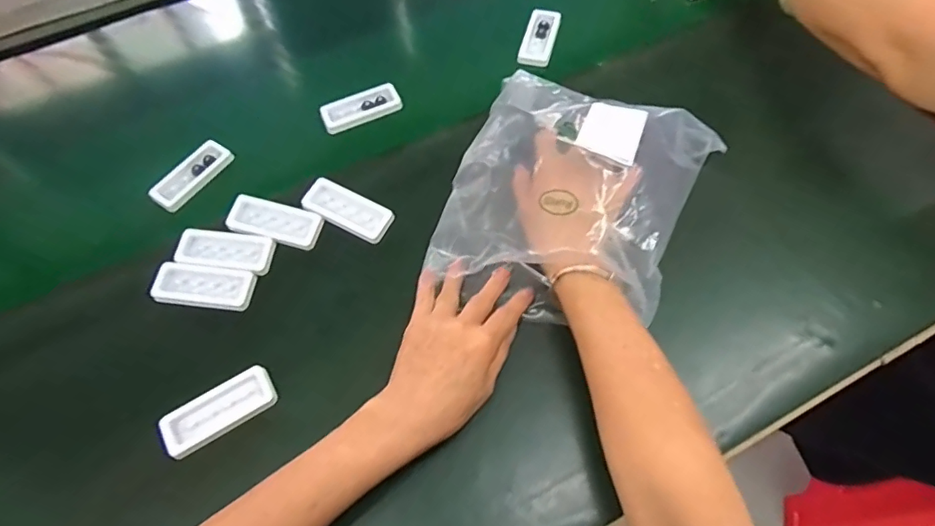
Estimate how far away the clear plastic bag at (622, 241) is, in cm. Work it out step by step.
Edges: (616, 100), (525, 318)
True span ≈ 21.1 cm
Span in the image = √((616 − 525)² + (318 − 100)²) = 236 px
Focal length ≈ 530 px
Depth = focal length × true span / span in the image = 530 × 21.1 / 236 = 47.4 cm
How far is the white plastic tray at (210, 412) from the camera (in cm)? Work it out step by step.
Edges: (162, 442), (271, 379)
True span ≈ 10.1 cm
Span in the image = √((271 − 162)² + (442 − 379)²) = 126 px
Depth = focal length × true span / span in the image = 530 × 10.1 / 126 = 42.5 cm
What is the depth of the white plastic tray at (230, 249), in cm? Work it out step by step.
Edges: (178, 242), (272, 258)
True span ≈ 8.9 cm
Span in the image = √((272 − 178)² + (258 − 242)²) = 95 px
Depth = focal length × true span / span in the image = 530 × 8.9 / 95 = 49.7 cm
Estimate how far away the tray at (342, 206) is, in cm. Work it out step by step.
Edges: (308, 190), (387, 229)
True span ≈ 8.6 cm
Span in the image = √((387 − 308)² + (229 − 190)²) = 88 px
Depth = focal length × true span / span in the image = 530 × 8.6 / 88 = 51.8 cm
